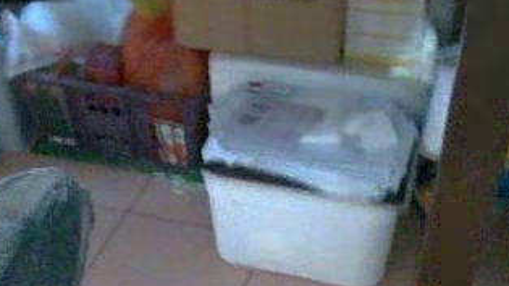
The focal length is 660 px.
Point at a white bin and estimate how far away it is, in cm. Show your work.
Location: (277, 228)
Opposite edges: (214, 218), (389, 248)
Apparent size = √((389 - 214)² + (248 - 218)²) = 178 px
True size ≈ 28.0 cm
Distance = focal length · true size / apparent size = 660 · 28.0 / 178 = 103.8 cm
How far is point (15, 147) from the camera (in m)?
1.382
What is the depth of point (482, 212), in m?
0.672
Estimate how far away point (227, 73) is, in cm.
114.2
